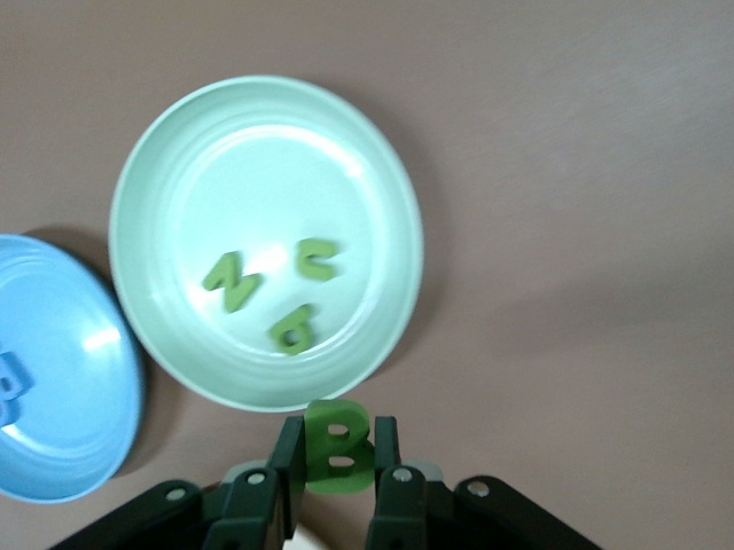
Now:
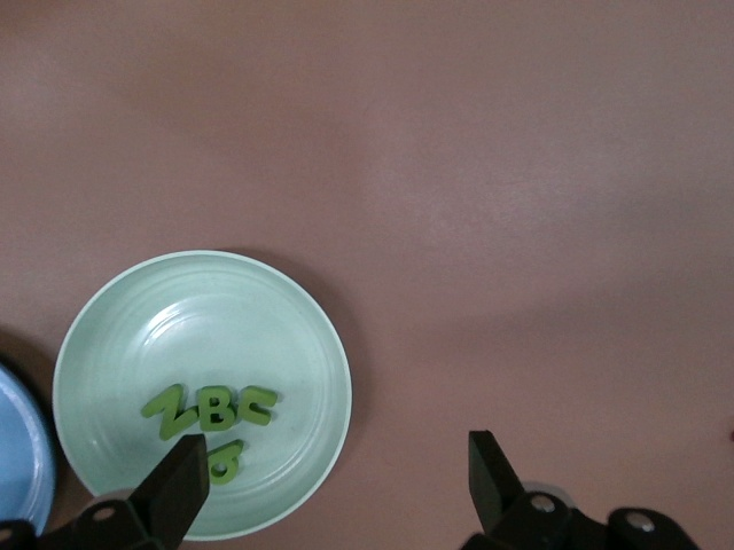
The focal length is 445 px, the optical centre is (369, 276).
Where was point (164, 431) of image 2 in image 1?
[227, 302]
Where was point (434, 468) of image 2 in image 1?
[551, 311]
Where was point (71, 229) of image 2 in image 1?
[108, 111]
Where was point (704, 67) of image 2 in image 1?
out of view
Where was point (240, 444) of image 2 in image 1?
[308, 309]
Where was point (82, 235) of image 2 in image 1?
[117, 115]
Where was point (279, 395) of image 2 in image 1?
[340, 245]
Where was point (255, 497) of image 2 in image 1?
[333, 366]
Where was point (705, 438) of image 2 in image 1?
out of view
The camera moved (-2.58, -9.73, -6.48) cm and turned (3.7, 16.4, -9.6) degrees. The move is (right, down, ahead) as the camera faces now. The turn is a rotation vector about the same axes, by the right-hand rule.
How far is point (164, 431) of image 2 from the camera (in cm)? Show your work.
In image 1: (227, 302)
Lens distortion: small
Corrected for the turn = (227, 302) rotated by (-3.7, -16.4, 9.6) degrees = (62, 297)
Disparity in y = 297 - 431 = -134 px
Pixels from centre = 297 - 276 = 21 px
Depth = (focal length * move down - pixels from centre * move ahead) / disparity = (445 * (-9.73) - 21 * (-6.48)) / (-134) = (-4329.85 - (-136.08)) / (-134) = -4193.77 / (-134) = 31.3 cm
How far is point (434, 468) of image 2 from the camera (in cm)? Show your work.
In image 1: (551, 311)
Lens distortion: small
Corrected for the turn = (551, 311) rotated by (-3.7, -16.4, 9.6) degrees = (406, 355)
Disparity in y = 355 - 468 = -113 px
Pixels from centre = 355 - 276 = 79 px
Depth = (focal length * move down - pixels from centre * move ahead) / disparity = (445 * (-9.73) - 79 * (-6.48)) / (-113) = (-4329.85 - (-511.92)) / (-113) = -3817.93 / (-113) = 33.8 cm
